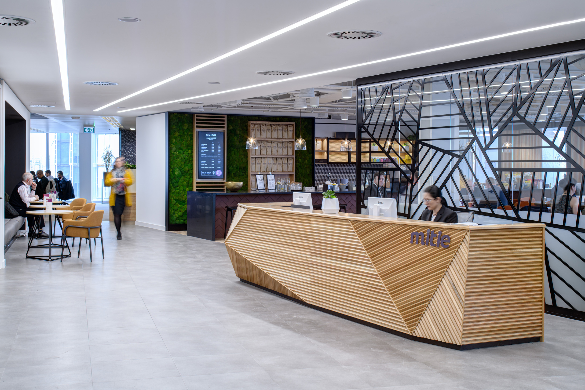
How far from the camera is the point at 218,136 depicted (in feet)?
44.8

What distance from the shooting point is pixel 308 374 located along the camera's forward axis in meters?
3.77

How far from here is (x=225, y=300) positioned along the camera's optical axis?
6.05 m

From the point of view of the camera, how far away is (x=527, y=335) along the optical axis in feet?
14.9

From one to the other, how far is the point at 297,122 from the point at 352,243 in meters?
10.00

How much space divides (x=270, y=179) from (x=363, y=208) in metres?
6.26

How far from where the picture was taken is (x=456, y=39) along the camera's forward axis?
5191 mm

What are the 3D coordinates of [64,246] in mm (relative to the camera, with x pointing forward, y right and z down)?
(8664, -4012, 903)

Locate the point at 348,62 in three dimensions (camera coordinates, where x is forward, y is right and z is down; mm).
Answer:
(6434, 731, -1731)

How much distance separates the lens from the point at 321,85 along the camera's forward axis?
8.98m

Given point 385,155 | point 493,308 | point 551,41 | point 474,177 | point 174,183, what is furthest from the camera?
point 174,183

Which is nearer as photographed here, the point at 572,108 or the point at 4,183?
the point at 572,108

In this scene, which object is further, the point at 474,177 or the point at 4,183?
the point at 4,183

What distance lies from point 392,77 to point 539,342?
415 centimetres

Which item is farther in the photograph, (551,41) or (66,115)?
(66,115)

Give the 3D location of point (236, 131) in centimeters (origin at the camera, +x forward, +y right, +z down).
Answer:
(1403, -159, -182)

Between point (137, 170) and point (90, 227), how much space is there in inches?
252

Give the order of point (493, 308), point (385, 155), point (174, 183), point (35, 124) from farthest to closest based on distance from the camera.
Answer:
point (35, 124)
point (174, 183)
point (385, 155)
point (493, 308)

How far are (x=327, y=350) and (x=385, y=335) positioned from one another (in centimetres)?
75

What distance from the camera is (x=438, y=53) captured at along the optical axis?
5.87 metres

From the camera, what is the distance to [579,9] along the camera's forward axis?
4.16m

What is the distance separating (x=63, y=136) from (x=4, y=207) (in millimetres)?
14114

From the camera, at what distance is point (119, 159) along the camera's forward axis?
1111 cm
